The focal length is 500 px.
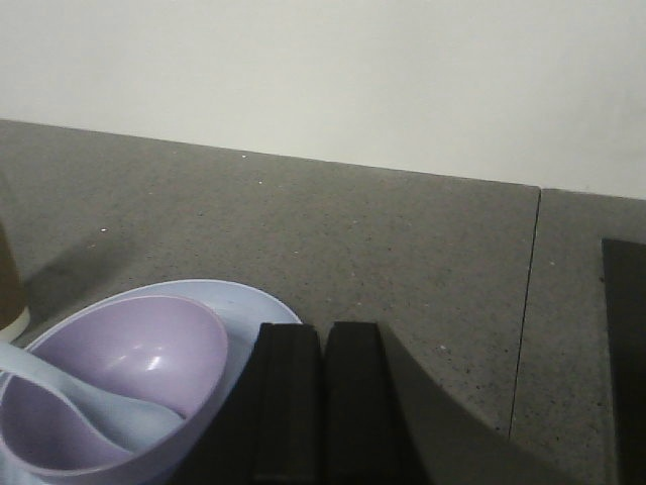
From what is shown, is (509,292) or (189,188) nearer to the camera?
(509,292)

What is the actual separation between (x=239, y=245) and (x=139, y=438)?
24.1 cm

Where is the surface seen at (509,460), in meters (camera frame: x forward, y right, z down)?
(0.068, 0.025, 0.031)

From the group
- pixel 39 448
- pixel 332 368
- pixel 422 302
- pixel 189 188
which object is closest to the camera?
pixel 332 368

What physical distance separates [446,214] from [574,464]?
0.299 m

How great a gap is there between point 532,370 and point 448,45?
365mm

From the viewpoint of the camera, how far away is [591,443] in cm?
31.9

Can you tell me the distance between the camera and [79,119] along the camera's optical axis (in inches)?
33.95

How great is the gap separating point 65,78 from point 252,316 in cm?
63.4

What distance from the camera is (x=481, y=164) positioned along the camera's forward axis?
2.032ft

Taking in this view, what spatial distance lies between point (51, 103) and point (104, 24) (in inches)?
8.31

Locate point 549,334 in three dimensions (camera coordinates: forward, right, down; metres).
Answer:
(0.400, 0.179, 0.087)

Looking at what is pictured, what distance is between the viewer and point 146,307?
37.0 cm

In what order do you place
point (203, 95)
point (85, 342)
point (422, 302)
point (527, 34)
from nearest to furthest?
point (85, 342), point (422, 302), point (527, 34), point (203, 95)

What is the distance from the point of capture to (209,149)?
76.4 centimetres

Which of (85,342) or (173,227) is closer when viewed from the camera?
(85,342)

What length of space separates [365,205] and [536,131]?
0.210 m

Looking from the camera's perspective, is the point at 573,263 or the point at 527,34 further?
the point at 527,34

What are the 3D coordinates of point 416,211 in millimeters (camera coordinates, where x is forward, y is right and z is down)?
(572, 107, -16)

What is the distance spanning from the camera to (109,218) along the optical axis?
1.974 feet

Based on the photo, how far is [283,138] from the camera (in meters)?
0.717

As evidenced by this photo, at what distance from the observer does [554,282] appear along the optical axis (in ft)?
1.486

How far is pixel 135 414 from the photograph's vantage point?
0.335 metres
